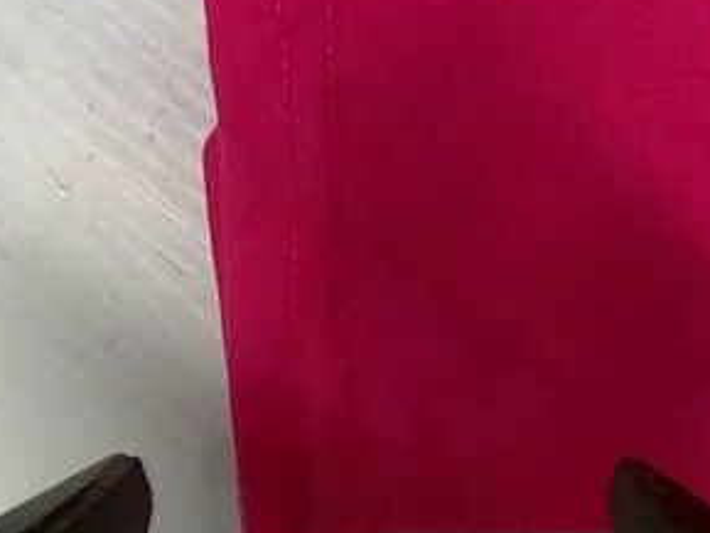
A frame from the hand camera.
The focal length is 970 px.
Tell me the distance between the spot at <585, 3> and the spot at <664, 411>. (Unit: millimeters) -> 64
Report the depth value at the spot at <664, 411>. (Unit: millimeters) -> 152
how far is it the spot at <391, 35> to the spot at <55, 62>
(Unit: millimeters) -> 57
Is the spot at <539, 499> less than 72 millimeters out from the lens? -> nope
